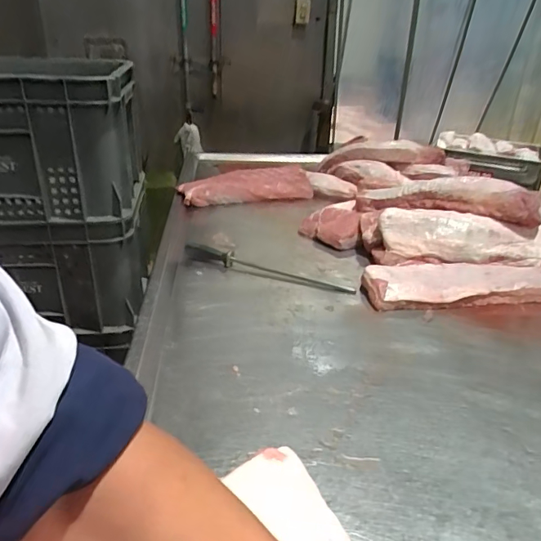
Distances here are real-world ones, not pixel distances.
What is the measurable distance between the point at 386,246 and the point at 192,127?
5.646 feet

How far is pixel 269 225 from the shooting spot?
1.38m

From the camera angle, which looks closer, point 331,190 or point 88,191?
point 88,191

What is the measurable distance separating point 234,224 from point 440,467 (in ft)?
3.08

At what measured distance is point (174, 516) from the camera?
0.27 m

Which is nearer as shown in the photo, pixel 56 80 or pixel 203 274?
pixel 56 80

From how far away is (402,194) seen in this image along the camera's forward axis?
4.128 feet

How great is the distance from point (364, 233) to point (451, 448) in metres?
0.65

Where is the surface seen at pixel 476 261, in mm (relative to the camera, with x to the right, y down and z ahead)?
(479, -22, 1097)

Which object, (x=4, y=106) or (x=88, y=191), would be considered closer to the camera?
(x=4, y=106)

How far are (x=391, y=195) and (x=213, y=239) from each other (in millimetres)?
502

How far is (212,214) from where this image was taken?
1451mm

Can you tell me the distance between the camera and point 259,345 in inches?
33.40

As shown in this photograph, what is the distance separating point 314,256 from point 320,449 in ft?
2.02

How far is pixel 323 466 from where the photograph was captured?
61.6cm

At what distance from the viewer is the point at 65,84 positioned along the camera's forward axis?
0.75 meters

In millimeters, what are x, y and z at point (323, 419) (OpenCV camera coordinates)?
(77, 219, 693)

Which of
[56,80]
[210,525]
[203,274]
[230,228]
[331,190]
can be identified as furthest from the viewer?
[331,190]

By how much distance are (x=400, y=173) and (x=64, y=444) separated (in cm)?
152.5

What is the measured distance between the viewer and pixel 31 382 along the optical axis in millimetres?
244

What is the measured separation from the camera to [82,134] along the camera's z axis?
0.80m

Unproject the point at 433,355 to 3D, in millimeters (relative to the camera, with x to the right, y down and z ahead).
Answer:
(296, 153, 856)

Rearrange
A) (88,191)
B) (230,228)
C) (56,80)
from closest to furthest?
(56,80) < (88,191) < (230,228)
